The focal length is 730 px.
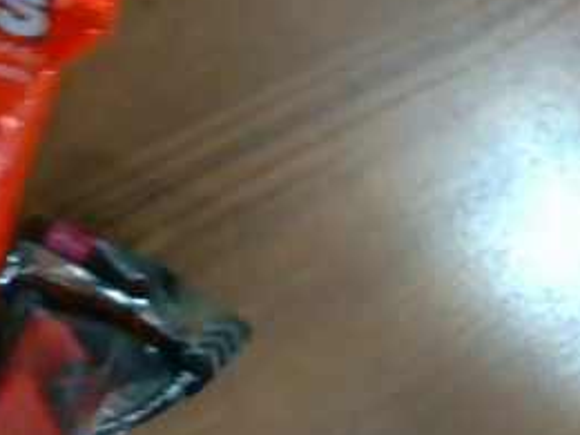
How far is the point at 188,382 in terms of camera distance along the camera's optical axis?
254 mm

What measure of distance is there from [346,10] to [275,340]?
12.6 centimetres

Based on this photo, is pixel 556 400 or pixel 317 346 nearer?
pixel 317 346

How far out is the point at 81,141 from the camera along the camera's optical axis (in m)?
0.240

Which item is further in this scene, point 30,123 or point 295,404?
point 295,404

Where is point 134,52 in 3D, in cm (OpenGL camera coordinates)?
(-5.1, 5.5, -23.7)

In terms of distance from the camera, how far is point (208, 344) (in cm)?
24.9

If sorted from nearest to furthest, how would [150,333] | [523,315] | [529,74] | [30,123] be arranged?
[30,123]
[150,333]
[529,74]
[523,315]

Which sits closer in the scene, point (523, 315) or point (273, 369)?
point (273, 369)

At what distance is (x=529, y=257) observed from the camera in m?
0.304

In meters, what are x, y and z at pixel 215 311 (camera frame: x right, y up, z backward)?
(-0.025, -0.031, -0.245)

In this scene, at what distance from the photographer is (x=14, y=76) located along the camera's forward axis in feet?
0.657

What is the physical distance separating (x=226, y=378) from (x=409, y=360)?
7.6cm

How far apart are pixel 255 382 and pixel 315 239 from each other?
0.059 meters

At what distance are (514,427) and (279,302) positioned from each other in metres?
0.129

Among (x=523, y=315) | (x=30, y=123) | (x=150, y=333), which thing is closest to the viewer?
(x=30, y=123)

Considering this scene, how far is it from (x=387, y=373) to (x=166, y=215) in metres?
0.113

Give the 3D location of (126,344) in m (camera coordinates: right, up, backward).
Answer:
(-0.054, -0.042, -0.246)

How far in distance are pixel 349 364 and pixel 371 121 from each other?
0.097m

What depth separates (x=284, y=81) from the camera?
9.99 inches

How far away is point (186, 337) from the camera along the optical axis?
248 mm

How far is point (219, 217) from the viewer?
0.260m

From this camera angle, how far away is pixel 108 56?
0.235m
